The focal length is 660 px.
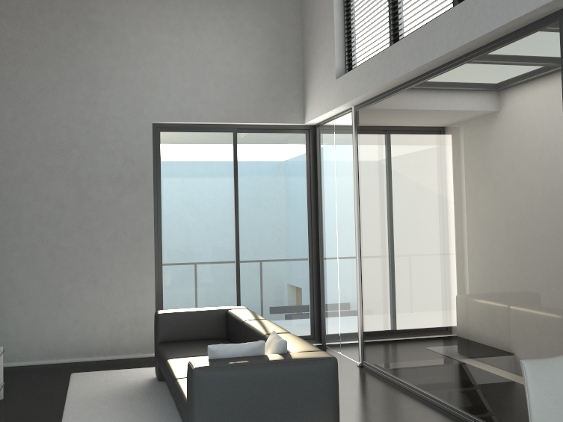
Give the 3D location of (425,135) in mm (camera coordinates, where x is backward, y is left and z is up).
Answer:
(-5492, -1180, 623)

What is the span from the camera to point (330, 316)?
25.8 feet

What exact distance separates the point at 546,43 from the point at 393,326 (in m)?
3.04

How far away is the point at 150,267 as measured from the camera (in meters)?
7.59

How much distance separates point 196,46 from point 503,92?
433cm

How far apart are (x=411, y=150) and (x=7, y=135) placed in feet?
14.5

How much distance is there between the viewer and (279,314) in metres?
8.12

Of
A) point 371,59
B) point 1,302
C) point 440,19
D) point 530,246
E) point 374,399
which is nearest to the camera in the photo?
point 530,246

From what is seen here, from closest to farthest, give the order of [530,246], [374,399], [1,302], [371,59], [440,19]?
[530,246], [440,19], [374,399], [371,59], [1,302]

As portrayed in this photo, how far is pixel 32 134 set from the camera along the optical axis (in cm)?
728

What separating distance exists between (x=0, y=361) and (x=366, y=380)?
332cm

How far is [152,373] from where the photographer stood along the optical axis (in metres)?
6.70

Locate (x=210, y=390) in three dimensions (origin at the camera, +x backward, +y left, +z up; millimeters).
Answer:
(-3913, 419, -1055)

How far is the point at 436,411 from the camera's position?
5267 mm

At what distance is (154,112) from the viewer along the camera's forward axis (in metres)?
7.64

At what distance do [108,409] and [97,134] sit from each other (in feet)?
10.9

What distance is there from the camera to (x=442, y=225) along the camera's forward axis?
5.26 meters

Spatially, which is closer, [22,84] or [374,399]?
[374,399]

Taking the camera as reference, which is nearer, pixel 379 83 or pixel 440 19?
pixel 440 19

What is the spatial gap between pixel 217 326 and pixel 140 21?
12.0ft

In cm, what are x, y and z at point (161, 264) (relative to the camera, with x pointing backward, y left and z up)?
(-773, 140, -62)

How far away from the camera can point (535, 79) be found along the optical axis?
411 cm

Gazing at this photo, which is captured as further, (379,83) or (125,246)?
(125,246)
